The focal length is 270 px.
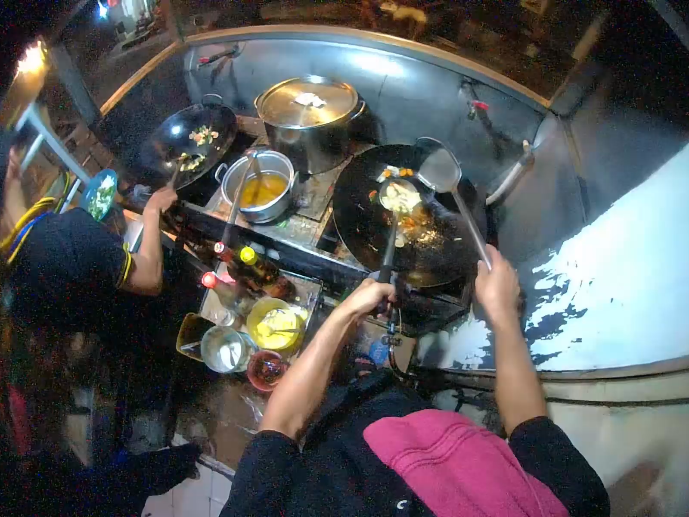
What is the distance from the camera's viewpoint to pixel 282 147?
0.815 meters

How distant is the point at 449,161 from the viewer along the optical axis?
2.099 ft

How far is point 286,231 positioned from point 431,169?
467mm

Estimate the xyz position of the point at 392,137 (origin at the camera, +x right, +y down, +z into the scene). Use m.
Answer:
(0.171, -0.460, 0.921)

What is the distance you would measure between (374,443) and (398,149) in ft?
2.983

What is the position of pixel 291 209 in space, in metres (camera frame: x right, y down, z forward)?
(-0.170, -0.156, 0.830)

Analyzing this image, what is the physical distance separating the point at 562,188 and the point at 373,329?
1.174m

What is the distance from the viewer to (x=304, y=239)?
791 mm

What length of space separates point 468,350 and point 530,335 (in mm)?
302

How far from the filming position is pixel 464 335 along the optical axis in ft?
2.482

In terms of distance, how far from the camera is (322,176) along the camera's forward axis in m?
0.893

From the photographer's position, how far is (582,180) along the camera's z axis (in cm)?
46.6

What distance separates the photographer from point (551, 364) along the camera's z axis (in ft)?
1.108

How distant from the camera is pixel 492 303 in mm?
389

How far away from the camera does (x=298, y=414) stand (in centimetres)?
35.0

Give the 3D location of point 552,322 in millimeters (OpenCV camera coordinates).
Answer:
(382, 116, 367)
